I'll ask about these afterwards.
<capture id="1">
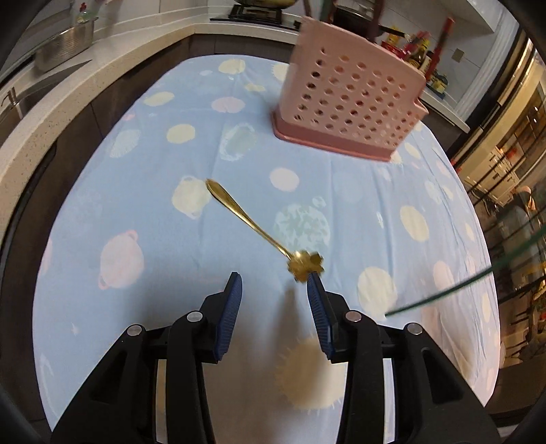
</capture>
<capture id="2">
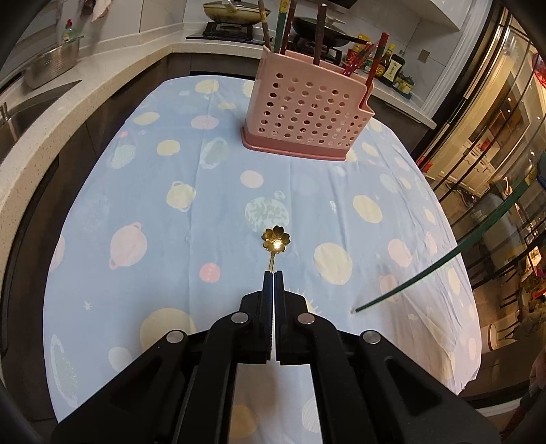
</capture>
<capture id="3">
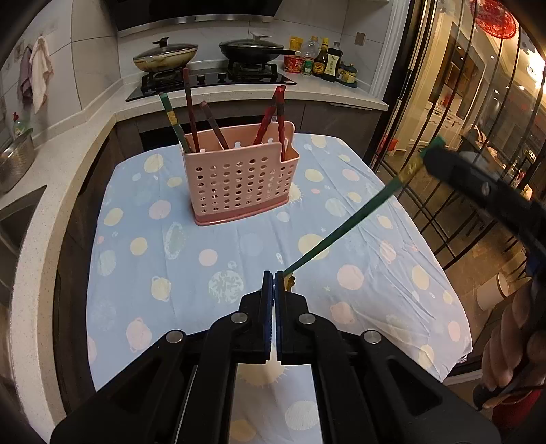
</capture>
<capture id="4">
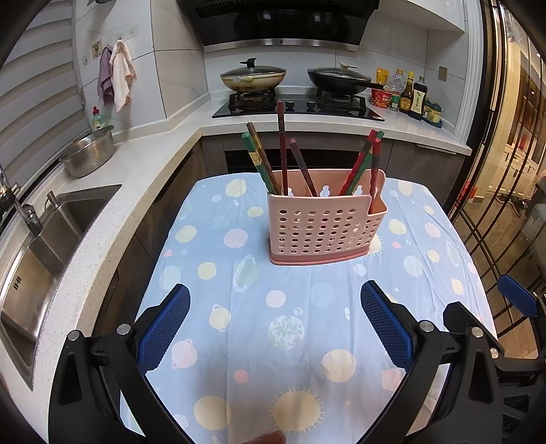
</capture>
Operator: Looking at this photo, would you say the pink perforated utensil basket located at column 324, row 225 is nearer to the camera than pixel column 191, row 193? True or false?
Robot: True
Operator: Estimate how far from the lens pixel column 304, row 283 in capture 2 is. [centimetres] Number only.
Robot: 20.1
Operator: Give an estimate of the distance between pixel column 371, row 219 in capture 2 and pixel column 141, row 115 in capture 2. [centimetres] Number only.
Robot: 41.1
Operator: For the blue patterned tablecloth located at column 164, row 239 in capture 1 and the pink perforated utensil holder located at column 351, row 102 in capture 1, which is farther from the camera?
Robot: pink perforated utensil holder
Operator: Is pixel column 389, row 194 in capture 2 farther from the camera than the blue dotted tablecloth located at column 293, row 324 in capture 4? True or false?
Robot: True
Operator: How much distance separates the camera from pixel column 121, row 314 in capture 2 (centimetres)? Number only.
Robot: 13.3
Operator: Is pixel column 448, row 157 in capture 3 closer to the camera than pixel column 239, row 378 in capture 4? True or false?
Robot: True
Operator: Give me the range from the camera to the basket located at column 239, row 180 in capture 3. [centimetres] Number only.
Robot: 30.6
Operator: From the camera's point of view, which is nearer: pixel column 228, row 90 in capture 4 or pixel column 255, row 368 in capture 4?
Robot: pixel column 255, row 368 in capture 4
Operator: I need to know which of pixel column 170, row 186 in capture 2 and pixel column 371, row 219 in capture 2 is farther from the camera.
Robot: pixel column 371, row 219 in capture 2
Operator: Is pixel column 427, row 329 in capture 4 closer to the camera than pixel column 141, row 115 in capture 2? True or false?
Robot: True
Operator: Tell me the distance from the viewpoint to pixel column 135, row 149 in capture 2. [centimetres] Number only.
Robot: 23.2
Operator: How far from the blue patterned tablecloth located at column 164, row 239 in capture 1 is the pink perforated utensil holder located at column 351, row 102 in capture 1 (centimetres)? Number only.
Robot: 22.3
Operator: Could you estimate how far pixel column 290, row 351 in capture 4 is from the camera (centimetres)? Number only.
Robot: 24.6
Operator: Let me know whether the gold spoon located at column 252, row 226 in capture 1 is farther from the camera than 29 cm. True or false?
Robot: False
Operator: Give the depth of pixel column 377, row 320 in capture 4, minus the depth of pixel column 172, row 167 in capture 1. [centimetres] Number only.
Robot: -9.0
